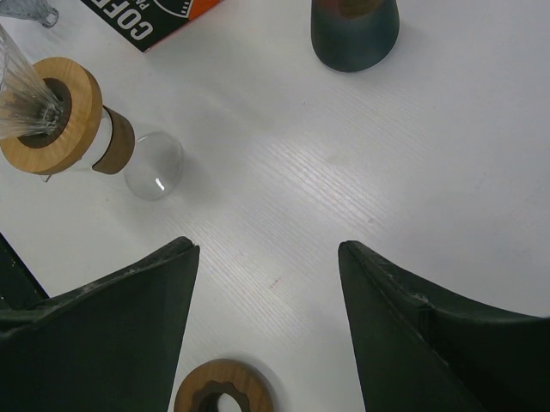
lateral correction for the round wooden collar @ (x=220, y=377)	Left.
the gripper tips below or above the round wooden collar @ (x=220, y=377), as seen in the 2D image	Above.
